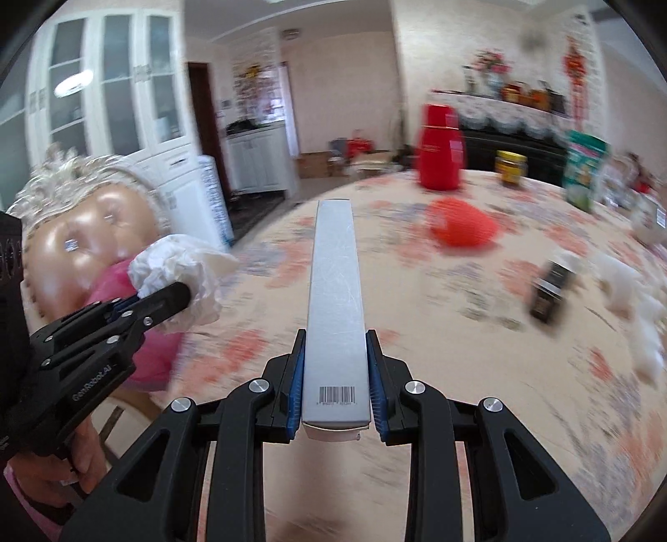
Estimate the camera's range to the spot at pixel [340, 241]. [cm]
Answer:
15.4 cm
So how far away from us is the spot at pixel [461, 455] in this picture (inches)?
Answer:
5.0 in
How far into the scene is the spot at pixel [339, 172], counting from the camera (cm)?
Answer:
388.7 cm
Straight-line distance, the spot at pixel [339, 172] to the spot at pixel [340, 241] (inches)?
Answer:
160.3 in
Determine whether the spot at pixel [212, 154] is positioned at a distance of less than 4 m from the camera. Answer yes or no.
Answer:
yes
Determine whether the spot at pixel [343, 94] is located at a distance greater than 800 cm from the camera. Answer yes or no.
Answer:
no
